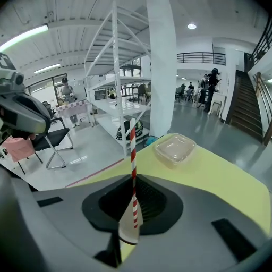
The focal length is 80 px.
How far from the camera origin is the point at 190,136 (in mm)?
1160

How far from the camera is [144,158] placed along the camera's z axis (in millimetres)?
306

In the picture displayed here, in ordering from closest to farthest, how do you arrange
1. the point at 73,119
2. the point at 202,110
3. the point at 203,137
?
the point at 203,137, the point at 73,119, the point at 202,110

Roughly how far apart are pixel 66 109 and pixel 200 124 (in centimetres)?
321.0

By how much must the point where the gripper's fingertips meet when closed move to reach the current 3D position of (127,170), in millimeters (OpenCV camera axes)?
(-21, 67, 156)

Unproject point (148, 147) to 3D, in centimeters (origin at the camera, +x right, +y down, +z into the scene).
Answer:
(5.6, 5.3, 35.2)

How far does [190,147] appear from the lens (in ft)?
0.933

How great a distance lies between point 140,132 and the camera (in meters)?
1.286

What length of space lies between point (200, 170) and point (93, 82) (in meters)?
5.968

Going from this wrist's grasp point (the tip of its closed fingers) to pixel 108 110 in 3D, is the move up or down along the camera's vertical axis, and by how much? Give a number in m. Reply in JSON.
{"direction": "up", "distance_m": 0.453}

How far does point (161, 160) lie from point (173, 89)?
1.007m

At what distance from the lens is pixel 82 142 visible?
149.5cm

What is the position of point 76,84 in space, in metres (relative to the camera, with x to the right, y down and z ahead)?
(-3.415, -2.950, 3.469)

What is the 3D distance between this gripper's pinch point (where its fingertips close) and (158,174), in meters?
0.178

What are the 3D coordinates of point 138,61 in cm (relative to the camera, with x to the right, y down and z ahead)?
(22.1, -603.3, 507.8)

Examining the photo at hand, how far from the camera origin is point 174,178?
0.224 m

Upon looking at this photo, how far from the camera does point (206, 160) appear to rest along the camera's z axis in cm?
26.3

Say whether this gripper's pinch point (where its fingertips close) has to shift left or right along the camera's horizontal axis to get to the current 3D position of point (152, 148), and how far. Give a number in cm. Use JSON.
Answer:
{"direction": "right", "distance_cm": 8.0}

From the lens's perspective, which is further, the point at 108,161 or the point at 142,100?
the point at 142,100

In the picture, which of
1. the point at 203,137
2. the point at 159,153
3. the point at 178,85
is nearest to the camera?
the point at 159,153

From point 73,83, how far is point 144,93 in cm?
403.4

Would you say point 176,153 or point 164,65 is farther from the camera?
point 164,65

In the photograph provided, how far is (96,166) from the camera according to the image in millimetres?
1052

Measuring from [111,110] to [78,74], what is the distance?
15.509ft

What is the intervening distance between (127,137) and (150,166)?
37.78 inches

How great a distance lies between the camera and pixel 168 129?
1.218 metres

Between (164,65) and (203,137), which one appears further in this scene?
(203,137)
